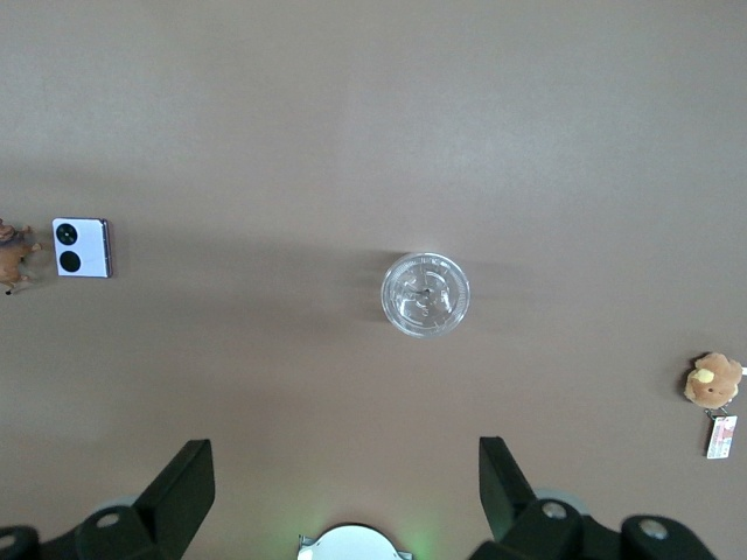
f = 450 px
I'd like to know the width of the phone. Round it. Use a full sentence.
The phone measures 3 inches across.
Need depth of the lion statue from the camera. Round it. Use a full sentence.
The range from the camera to the lion statue is 25 inches.
